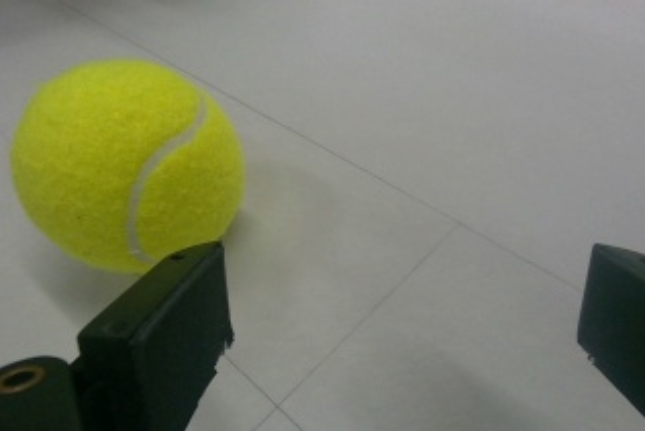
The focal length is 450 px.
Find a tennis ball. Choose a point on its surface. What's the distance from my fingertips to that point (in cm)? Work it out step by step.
Where the fingertips would meet: pixel (397, 270), depth ≈ 11.2 cm
Tennis ball: pixel (127, 156), depth ≈ 11.7 cm
Ahead = object depth − fingertip depth = 11.7 − 11.2 = 0.5 cm
Right of the fingertips ≈ -7.1 cm
Down from the fingertips ≈ -3.0 cm
Total distance = √(ahead² + right² + down²) = √(0.5² + (-7.1)² + (-3.0)²) = 7.7 cm
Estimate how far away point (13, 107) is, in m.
0.23
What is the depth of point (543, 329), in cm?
14.2
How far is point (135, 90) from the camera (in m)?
0.12
